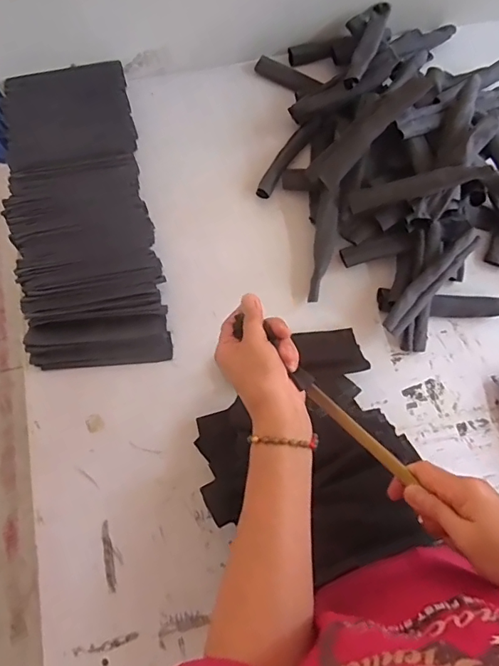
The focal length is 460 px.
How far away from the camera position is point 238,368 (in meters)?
0.451

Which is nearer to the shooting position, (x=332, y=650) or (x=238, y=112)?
(x=332, y=650)

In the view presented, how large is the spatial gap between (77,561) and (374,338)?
49.9 centimetres

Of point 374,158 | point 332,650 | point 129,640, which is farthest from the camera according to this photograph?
point 374,158

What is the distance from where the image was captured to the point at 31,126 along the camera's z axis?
685mm

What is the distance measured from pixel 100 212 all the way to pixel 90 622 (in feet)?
1.748

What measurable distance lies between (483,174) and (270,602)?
1.747 ft

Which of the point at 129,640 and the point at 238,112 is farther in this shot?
the point at 238,112

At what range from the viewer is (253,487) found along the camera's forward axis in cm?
41.2

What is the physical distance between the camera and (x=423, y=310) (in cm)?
68.3

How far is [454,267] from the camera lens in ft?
2.177

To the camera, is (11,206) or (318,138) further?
(318,138)

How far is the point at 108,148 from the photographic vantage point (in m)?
0.686

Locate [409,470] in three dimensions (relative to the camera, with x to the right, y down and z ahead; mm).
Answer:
(143, 119, 442)

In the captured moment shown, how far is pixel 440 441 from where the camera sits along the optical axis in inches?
26.52

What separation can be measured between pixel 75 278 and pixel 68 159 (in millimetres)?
199

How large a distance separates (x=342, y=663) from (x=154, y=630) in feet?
1.282

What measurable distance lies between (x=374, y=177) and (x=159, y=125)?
0.375m

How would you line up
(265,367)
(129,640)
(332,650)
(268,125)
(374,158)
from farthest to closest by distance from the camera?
(268,125) → (374,158) → (129,640) → (265,367) → (332,650)

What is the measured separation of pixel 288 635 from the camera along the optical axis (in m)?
0.377

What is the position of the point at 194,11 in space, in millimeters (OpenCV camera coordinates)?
(-87, -517, 668)

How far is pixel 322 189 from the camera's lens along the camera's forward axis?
671 millimetres

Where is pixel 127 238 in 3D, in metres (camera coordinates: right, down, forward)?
(-0.179, -0.141, 0.647)
